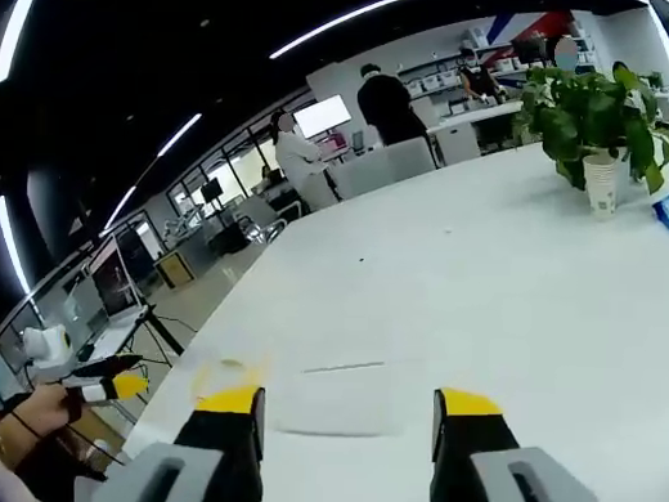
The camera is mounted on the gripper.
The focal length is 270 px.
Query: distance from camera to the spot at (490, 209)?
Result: It's roughly 56.7 cm from the lens.
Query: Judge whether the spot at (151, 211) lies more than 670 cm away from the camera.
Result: No
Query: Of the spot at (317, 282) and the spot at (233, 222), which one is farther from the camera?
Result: The spot at (233, 222) is the farther one.
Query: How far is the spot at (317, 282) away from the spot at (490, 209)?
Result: 45.7 cm
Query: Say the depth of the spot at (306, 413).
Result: The depth is 31.6 cm.
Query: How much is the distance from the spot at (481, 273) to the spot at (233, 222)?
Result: My estimate is 454.4 cm.
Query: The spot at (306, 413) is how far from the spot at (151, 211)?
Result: Straight line: 614.0 cm.
